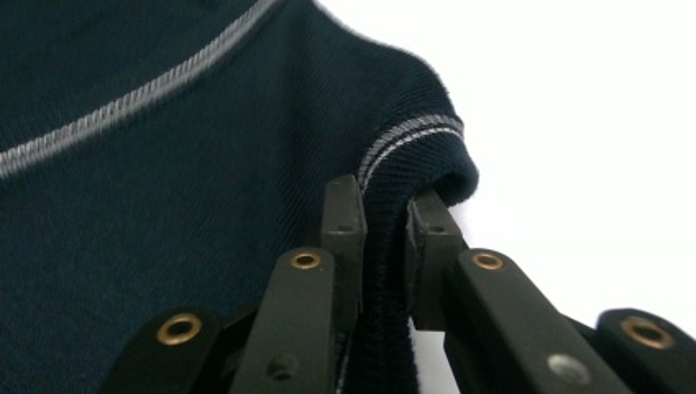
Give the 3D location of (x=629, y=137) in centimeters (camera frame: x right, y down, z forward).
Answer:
(11.8, -2.5, 14.8)

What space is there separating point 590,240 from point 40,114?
18.6 centimetres

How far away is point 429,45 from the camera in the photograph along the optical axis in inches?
6.44

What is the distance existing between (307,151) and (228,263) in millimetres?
39

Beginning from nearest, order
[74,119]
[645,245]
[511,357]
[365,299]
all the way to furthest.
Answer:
[511,357] → [365,299] → [74,119] → [645,245]

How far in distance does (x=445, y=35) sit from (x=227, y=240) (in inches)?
5.42

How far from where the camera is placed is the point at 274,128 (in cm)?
11.1

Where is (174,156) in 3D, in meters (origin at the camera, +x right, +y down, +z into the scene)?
(-0.051, -0.012, 0.105)

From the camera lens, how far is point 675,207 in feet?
0.441

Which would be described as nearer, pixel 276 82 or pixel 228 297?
pixel 228 297

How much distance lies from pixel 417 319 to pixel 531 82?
0.420 feet

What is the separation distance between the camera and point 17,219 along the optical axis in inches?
3.79

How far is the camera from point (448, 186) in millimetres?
99

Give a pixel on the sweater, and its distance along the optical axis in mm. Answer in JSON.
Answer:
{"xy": [166, 204], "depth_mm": 99}

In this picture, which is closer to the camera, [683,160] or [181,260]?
[181,260]

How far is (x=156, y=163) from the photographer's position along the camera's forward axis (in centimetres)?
10.3

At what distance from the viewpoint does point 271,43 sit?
135 mm

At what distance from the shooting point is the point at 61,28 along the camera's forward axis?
0.133 meters
